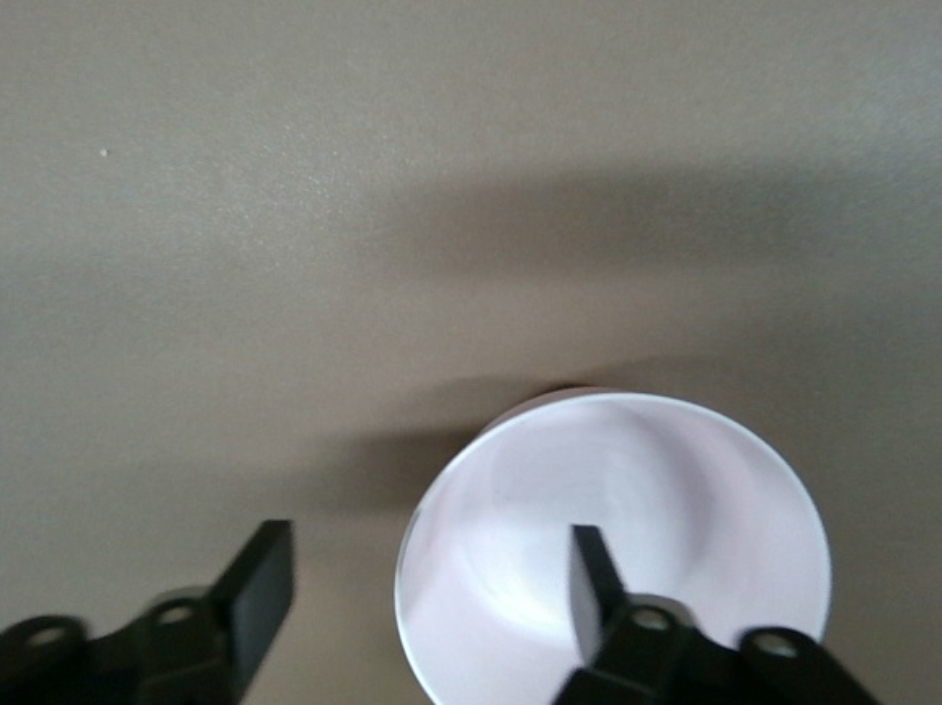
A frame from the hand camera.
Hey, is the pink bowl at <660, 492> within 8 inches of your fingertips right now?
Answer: Yes.
